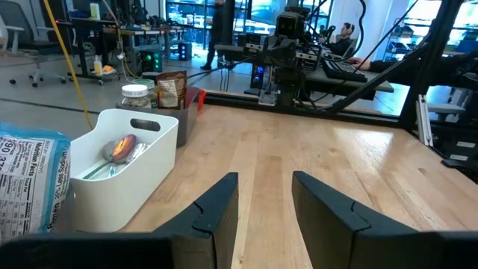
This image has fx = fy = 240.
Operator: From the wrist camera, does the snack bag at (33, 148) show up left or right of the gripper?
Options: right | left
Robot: left
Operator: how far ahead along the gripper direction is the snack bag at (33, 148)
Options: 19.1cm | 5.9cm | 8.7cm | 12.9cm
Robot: 8.7cm
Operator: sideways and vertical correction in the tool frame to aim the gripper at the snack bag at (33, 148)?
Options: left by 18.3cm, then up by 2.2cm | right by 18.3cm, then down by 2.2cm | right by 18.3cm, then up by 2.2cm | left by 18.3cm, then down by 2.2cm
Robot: left by 18.3cm, then down by 2.2cm
